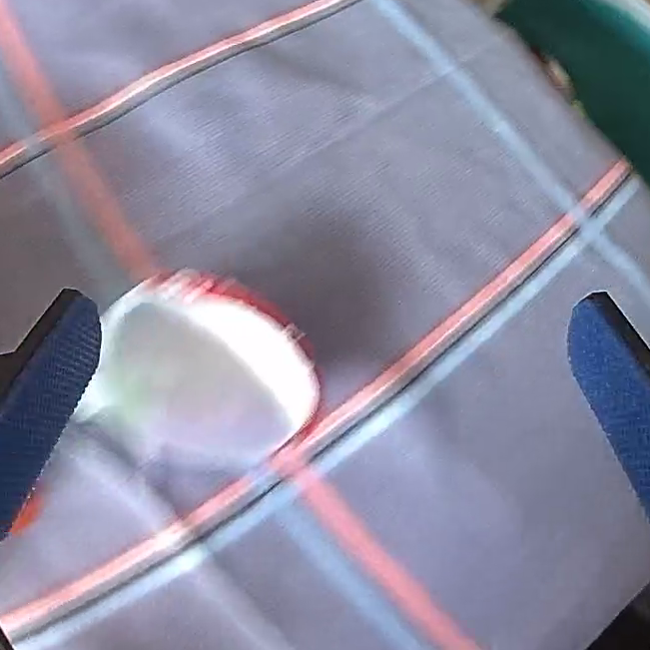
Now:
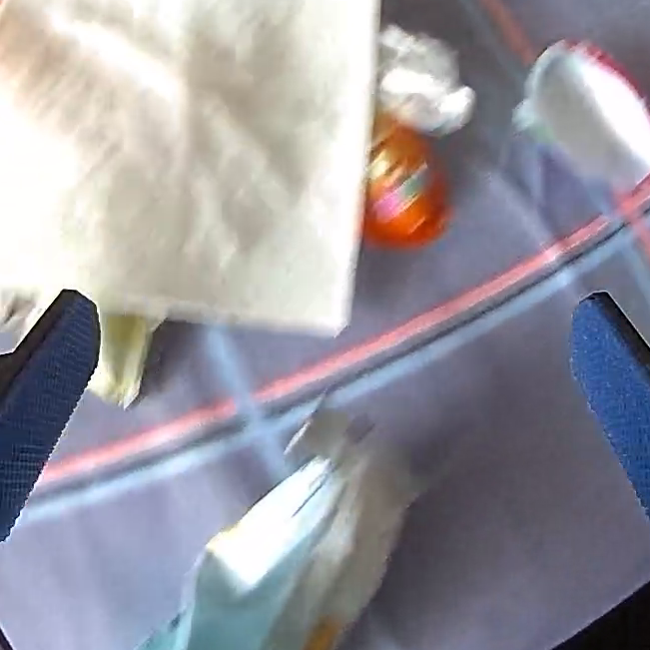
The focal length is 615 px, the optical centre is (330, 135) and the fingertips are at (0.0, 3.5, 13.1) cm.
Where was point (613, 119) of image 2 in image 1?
[246, 357]
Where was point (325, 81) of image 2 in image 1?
out of view
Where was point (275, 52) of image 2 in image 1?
out of view
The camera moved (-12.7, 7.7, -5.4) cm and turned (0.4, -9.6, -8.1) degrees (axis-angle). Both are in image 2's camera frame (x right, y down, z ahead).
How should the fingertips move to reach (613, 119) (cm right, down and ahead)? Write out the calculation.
In image 1: (246, 357)
Lens distortion: too large to triangulate
Depth ≈ 24.0 cm
Right of the camera ≈ 11.9 cm
Down from the camera ≈ -0.7 cm
From the fingertips = (right, down, depth) - fingertips = (11.9, -0.7, 24.0) - (0.0, 3.5, 13.1) = (11.9, -4.2, 10.9) cm
Would the fingertips close on that exact spot? no
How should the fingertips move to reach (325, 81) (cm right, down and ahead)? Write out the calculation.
In image 1: out of view, so can't triangulate
Depth ≈ 20.9 cm
Right of the camera = (x - centre x) · depth / focal length = (325 - 330) · 20.9 / 615 = -0.2 cm
Down from the camera = (y - centre y) · depth / focal length = (81 - 135) · 20.9 / 615 = -1.8 cm
From the fingertips = (right, down, depth) - fingertips = (-0.2, -1.8, 20.9) - (0.0, 3.5, 13.1) = (-0.2, -5.3, 7.8) cm
Would the fingertips close on that exact spot? no
